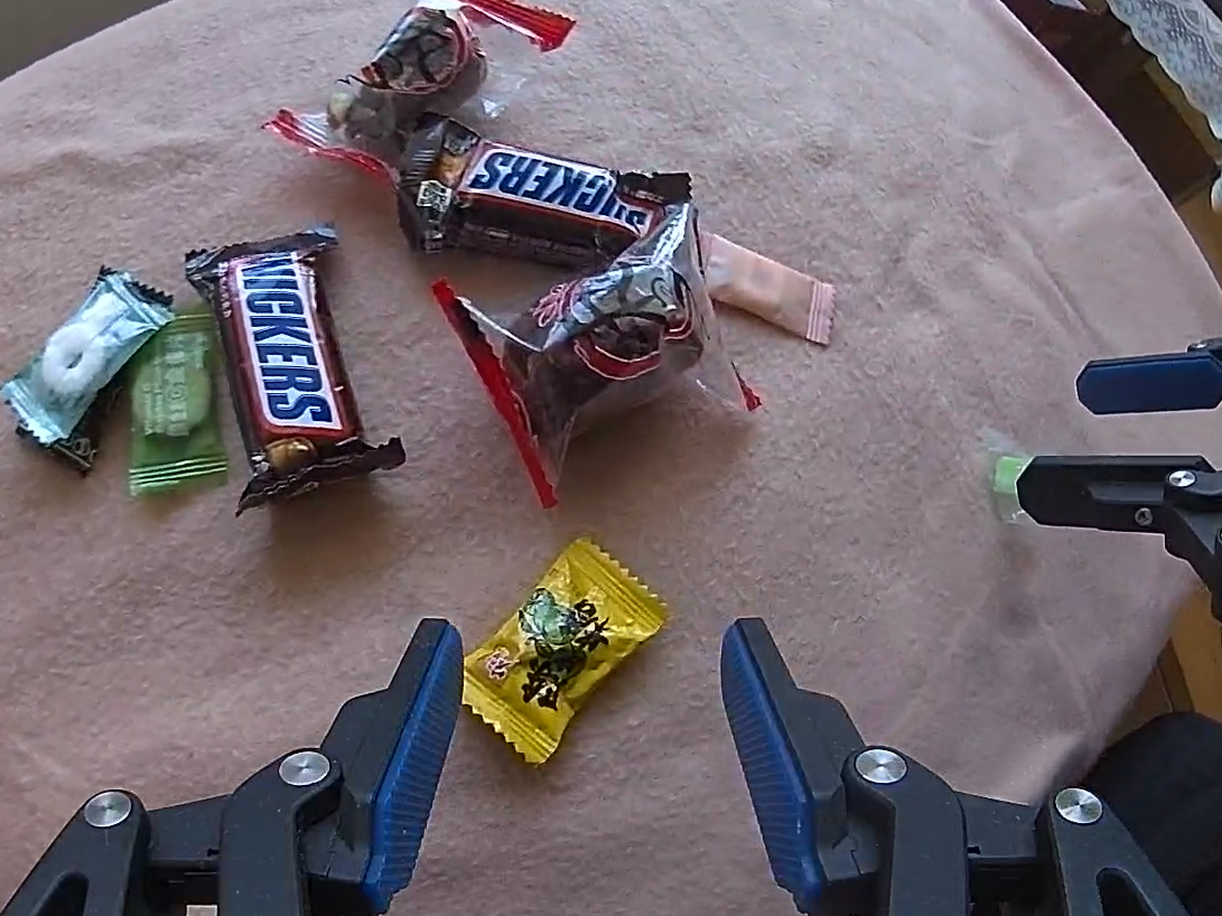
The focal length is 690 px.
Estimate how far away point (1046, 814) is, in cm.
6.3
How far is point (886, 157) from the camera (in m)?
0.230
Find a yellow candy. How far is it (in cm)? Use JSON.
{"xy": [590, 611], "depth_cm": 14.7}
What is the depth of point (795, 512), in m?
0.173
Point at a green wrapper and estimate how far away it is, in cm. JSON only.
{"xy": [179, 449], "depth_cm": 14.1}
